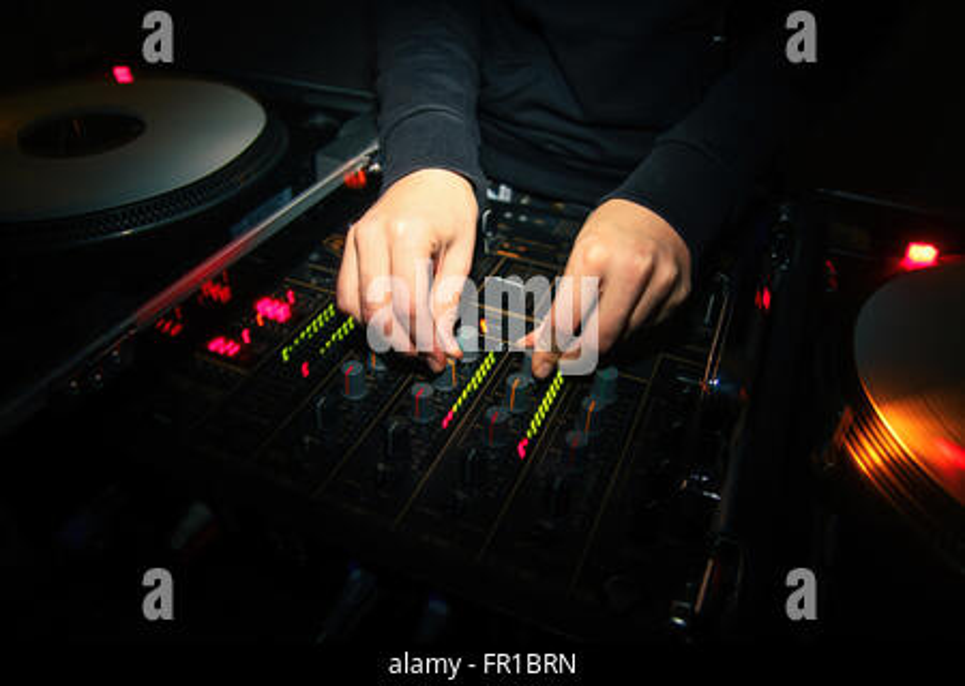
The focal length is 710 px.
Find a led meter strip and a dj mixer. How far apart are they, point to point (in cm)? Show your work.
Led meter strip: at (541, 414), depth: about 39.5 cm
Dj mixer: at (453, 429), depth: about 38.7 cm
Offset in the image plane: about 4.9 cm
Depth offset = 39.5 - 38.7 = 0.8 cm
Total distance = sqrt(offset in the image plane^2 + depth offset^2) = sqrt(4.9^2 + 0.8^2) = 5.0 cm
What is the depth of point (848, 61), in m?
0.489
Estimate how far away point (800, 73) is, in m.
0.490
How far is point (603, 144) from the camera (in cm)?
57.9
